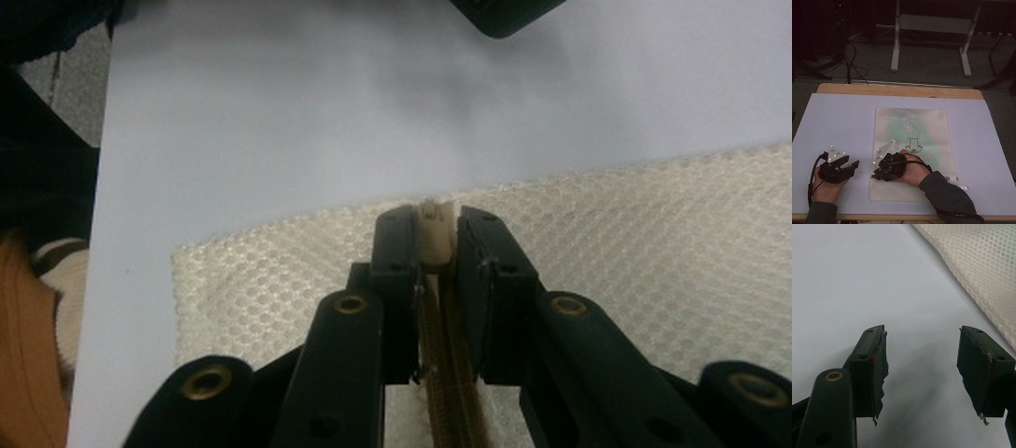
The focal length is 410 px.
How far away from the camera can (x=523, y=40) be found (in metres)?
0.152

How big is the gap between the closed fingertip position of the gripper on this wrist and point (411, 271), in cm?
4.2

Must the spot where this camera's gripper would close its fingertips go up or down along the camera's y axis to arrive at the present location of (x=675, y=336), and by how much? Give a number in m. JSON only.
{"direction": "down", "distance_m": 0.025}

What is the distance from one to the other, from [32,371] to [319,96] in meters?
0.190

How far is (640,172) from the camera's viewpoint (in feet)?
0.426

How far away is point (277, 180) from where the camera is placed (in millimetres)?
142

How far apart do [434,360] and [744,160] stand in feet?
0.394

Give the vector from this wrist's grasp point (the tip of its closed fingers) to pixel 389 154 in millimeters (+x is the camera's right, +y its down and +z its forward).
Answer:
(-11, -31, 29)

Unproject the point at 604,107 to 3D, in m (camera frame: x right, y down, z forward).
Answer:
(0.072, -0.040, 0.140)

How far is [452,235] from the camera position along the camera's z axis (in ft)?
0.314

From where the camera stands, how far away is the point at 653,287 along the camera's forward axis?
11.8cm

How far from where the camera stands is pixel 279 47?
0.160 m

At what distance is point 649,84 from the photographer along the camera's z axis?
141 millimetres

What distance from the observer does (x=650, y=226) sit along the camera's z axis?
12.3cm

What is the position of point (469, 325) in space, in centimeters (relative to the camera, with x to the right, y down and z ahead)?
(1.4, 2.0, 7.9)

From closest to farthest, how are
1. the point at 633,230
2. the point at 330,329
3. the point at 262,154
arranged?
the point at 330,329 → the point at 633,230 → the point at 262,154

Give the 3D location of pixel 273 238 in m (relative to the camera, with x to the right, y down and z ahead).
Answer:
(-0.039, 0.005, 0.129)

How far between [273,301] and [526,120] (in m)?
0.103

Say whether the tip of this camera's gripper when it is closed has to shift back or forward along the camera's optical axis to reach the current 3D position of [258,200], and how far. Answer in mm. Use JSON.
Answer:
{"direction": "forward", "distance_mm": 27}

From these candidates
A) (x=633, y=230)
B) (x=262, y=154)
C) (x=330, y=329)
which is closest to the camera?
(x=330, y=329)

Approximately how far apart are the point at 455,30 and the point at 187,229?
0.122 metres

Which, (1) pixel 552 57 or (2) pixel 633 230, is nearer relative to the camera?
(2) pixel 633 230

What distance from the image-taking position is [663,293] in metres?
0.117

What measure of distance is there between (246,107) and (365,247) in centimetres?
7.4

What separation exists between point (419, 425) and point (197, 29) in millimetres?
171

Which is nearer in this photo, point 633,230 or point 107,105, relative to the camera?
point 633,230

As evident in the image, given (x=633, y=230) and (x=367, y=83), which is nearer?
(x=633, y=230)
